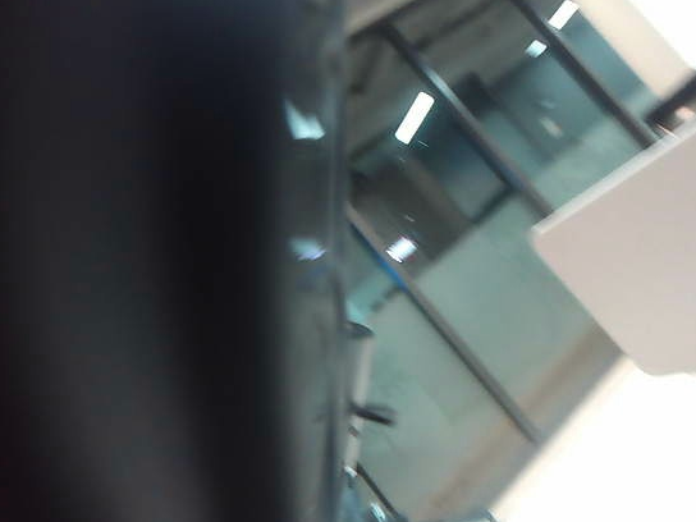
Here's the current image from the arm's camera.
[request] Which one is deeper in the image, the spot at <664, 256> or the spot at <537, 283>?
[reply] the spot at <537, 283>
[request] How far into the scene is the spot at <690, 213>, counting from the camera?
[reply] about 0.71 m
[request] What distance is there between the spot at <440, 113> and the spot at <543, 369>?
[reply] about 1.46 m
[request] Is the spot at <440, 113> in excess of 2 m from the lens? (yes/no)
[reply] yes
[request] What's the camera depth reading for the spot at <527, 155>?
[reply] about 3.13 m
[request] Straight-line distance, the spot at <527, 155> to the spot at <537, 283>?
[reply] about 0.70 m
